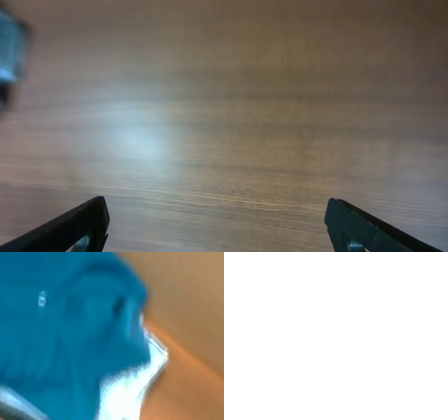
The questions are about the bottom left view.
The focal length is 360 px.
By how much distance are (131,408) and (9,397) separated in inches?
6.81

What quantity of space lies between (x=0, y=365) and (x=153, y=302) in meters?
0.253

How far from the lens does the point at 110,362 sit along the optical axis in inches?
18.70

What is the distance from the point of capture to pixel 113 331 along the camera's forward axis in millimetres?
486

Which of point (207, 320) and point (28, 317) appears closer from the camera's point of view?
point (28, 317)

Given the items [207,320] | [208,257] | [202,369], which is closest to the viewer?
[208,257]

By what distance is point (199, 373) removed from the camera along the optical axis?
60.8 cm

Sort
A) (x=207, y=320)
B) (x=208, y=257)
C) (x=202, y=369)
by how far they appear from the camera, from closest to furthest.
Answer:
(x=208, y=257), (x=207, y=320), (x=202, y=369)

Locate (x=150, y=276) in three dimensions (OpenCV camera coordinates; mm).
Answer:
(56, -85, 519)

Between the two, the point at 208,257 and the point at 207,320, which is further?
the point at 207,320

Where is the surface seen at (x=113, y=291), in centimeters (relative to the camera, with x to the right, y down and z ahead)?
(0.3, -5.9, 49.2)

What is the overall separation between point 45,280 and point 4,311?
0.065m

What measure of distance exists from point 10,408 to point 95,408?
107mm

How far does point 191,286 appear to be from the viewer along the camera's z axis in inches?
19.18

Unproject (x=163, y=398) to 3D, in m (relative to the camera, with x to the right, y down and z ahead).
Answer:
(0.083, 0.102, 0.563)

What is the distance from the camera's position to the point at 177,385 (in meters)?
0.582

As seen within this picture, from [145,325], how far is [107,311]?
0.141 metres

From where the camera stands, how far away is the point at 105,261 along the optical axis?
498 millimetres

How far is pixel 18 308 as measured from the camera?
44.6cm

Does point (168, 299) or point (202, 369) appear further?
point (202, 369)

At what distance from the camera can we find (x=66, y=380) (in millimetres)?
441

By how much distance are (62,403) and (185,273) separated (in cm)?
23.3

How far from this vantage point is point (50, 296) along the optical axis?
46.3cm
